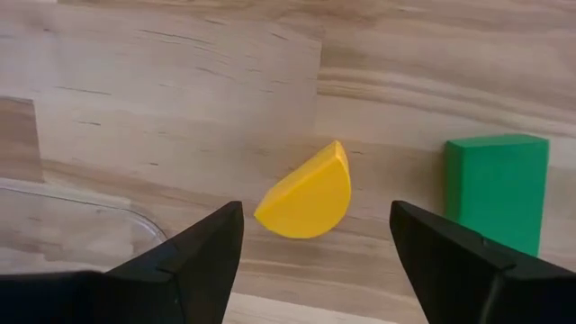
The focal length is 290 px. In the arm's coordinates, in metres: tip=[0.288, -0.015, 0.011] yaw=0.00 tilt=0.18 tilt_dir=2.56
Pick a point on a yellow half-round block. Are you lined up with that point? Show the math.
Yellow half-round block: at (306, 197)
Spot straight below the gripper: (322, 212)
Offset right in the image ≈ -0.005 m
Offset up in the image ≈ 0.007 m
Image right, in the arm's axes = (cos(yaw), sin(yaw)) = (cos(0.00), sin(0.00)) = (1.000, 0.000)
Image up, in the arm's axes = (-sin(yaw), cos(yaw)) = (0.000, 1.000)
Move = offset right × image right + offset up × image up = -0.005 × (1.000, 0.000) + 0.007 × (0.000, 1.000) = (-0.005, 0.007) m
Goal = tip + move = (0.288, -0.015) + (-0.005, 0.007) = (0.283, -0.008) m
Distance to move = √((-0.005)² + 0.007²) = 0.009 m
Lined up (within 0.02 m)? 0.009 < 0.02, so yes
